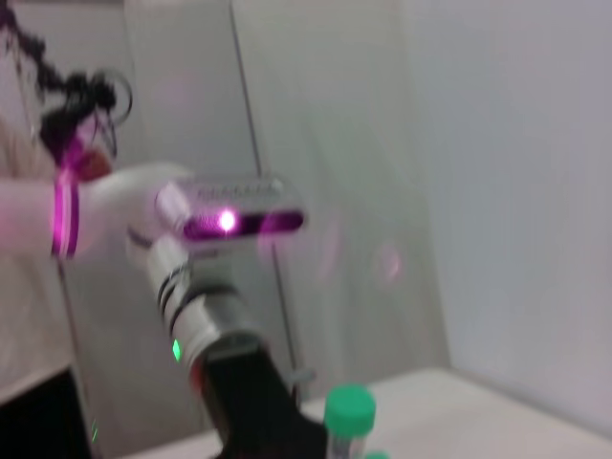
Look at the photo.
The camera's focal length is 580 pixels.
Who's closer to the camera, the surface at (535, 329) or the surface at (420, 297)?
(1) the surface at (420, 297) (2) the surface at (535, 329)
2
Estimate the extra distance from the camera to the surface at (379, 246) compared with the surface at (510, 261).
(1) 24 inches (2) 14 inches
2
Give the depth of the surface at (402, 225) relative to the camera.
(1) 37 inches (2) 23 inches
1
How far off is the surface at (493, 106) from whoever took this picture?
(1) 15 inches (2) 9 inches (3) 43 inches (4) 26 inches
4
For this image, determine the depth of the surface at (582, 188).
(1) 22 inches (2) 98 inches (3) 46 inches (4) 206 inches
1
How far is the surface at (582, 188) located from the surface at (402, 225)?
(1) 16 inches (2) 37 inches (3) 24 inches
1
